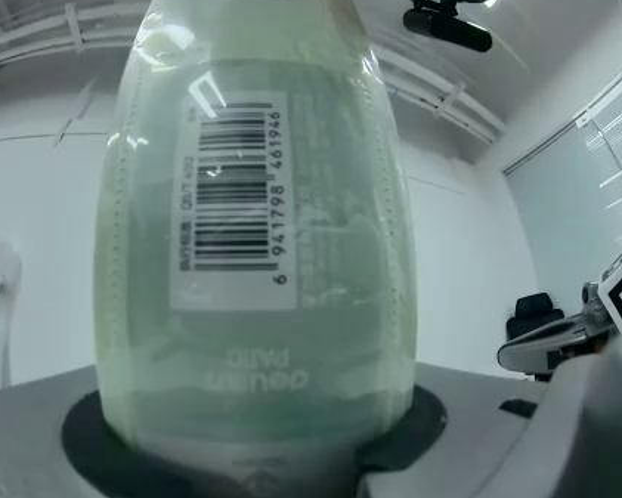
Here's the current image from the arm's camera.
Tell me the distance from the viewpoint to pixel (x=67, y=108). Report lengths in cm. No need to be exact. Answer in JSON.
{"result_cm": 82}
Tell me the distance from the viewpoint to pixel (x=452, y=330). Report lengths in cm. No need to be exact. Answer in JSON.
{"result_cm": 147}
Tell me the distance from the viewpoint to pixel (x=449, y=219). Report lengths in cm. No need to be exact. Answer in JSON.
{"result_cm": 183}
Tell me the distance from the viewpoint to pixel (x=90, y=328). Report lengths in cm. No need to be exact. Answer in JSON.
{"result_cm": 66}
